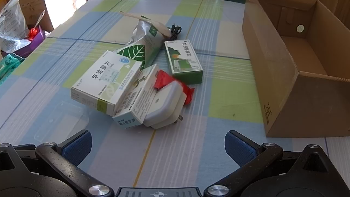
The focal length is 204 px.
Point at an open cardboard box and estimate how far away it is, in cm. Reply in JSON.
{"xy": [303, 58], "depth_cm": 41.3}
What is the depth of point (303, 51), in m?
0.431
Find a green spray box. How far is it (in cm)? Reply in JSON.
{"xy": [184, 61], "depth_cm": 38.2}
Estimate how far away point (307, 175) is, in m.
0.055
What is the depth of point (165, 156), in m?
0.273
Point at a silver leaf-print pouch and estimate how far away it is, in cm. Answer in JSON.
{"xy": [144, 46], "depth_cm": 41.0}
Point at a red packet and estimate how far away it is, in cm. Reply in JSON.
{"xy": [163, 79], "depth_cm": 34.4}
